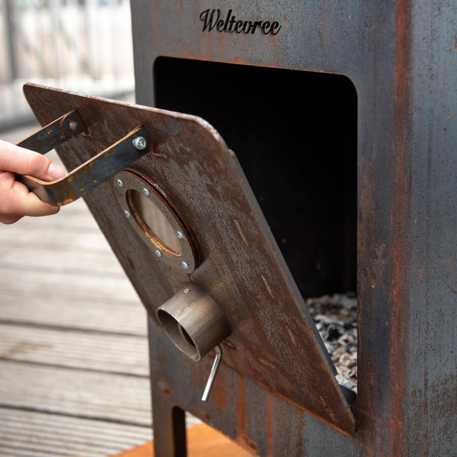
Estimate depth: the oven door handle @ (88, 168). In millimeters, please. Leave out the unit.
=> 1028
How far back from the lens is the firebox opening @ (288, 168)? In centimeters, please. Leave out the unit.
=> 152
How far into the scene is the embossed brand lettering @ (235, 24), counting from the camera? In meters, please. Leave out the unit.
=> 1.16
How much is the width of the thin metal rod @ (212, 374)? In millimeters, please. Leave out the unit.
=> 7
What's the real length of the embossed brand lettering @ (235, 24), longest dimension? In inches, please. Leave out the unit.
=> 4
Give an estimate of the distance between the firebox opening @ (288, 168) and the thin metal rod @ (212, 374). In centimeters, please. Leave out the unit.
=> 42
